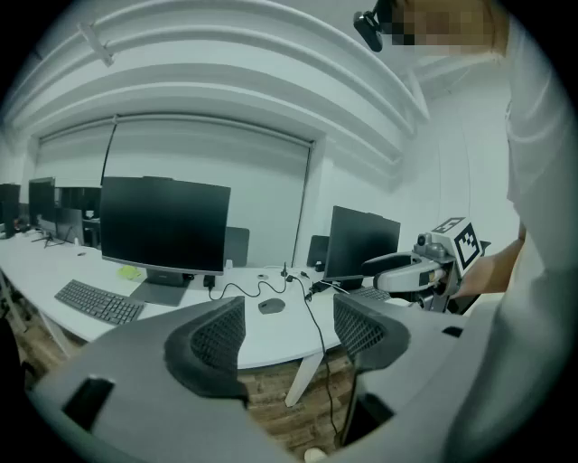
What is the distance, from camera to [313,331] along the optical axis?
0.403 metres

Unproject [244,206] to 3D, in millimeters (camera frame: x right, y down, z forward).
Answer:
(-348, -185, 993)

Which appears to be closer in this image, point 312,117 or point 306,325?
point 306,325

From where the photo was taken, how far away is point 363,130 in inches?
37.21

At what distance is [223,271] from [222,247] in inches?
3.73

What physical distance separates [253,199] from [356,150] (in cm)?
100.2

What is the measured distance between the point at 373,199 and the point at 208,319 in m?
1.480

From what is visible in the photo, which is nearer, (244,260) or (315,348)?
(315,348)

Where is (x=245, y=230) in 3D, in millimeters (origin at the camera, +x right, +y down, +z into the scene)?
(-262, -5, 768)

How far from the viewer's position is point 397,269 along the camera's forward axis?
153mm

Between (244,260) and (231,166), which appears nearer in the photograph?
(244,260)

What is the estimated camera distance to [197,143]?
0.781 meters

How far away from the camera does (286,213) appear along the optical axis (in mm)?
1131

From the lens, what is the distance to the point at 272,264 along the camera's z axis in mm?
1162

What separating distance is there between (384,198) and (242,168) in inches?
55.19

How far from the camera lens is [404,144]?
3.497 ft

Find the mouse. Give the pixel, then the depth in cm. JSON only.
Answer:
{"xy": [272, 307], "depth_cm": 48.8}

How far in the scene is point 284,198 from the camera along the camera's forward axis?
43.27 inches
